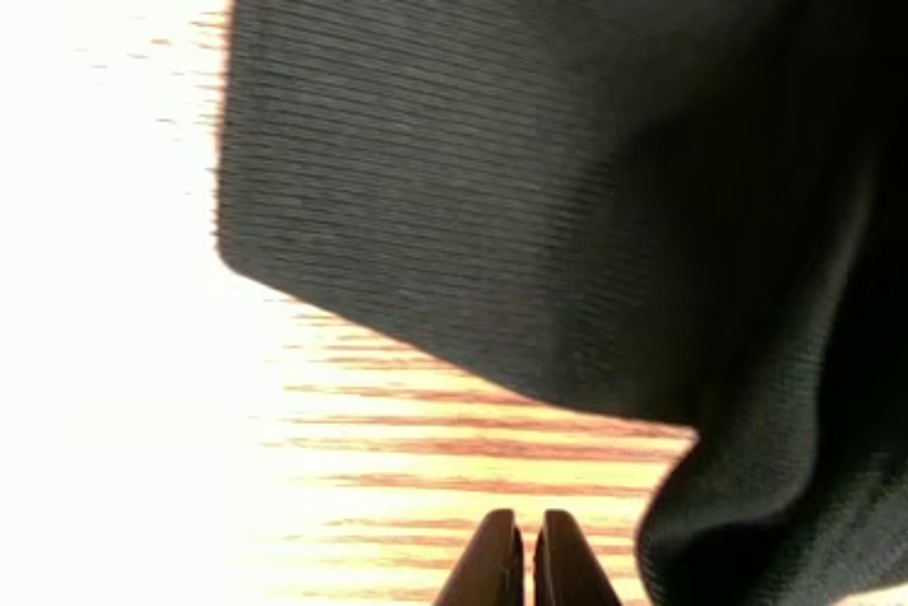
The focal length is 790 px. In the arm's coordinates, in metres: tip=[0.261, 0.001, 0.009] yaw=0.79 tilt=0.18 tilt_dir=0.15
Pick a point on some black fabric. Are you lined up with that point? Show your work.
Black fabric: pixel (775, 130)
Where the gripper would land: (507, 418)
Error right in the picture ≈ 0.032 m
Error up in the picture ≈ 0.044 m
Picture right, in the arm's axes = (cos(yaw), sin(yaw)) = (cos(0.79), sin(0.79)) = (0.704, 0.710)
Picture up, in the arm's axes = (-sin(yaw), cos(yaw)) = (-0.710, 0.704)
Move = error right × picture right + error up × picture up = 0.032 × (0.704, 0.710) + 0.044 × (-0.710, 0.704) = (-0.009, 0.054) m
New position = tip + move = (0.261, 0.001) + (-0.009, 0.054) = (0.252, 0.055) m
Length of the move = √((-0.009)² + 0.054²) = 0.055 m
Lined up (within 0.02 m)? 0.055 ≥ 0.02, so no
